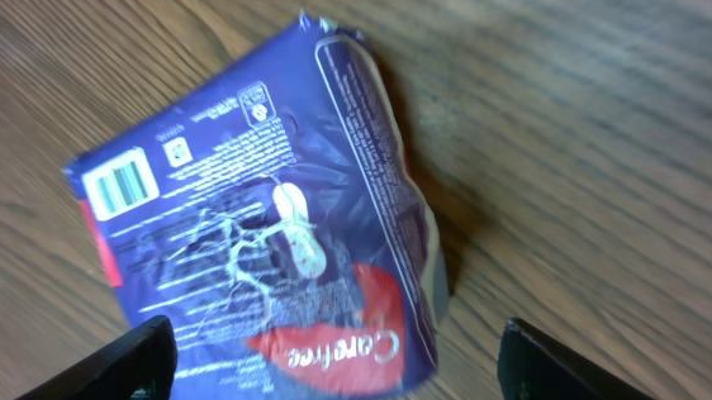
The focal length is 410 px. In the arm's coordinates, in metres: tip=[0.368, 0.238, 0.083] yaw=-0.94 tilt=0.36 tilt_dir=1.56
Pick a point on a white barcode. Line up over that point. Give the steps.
White barcode: at (119, 184)
Spot straight below the gripper: (364, 284)
Offset right in the image ~ -0.090 m
Offset up in the image ~ 0.025 m
Image right, in the arm's axes = (cos(yaw), sin(yaw)) = (cos(-0.94), sin(-0.94)) = (0.590, -0.808)
Image up, in the arm's axes = (-sin(yaw), cos(yaw)) = (0.808, 0.590)
Move = offset right * image right + offset up * image up = -0.090 * (0.590, -0.808) + 0.025 * (0.808, 0.590) = (-0.033, 0.087) m
Goal = tip + move = (0.368, 0.238) + (-0.033, 0.087) = (0.335, 0.325) m
Length of the move = sqrt((-0.033)**2 + 0.087**2) = 0.093 m
Lined up to begin with (within 0.02 m)? 0.093 >= 0.02, so no
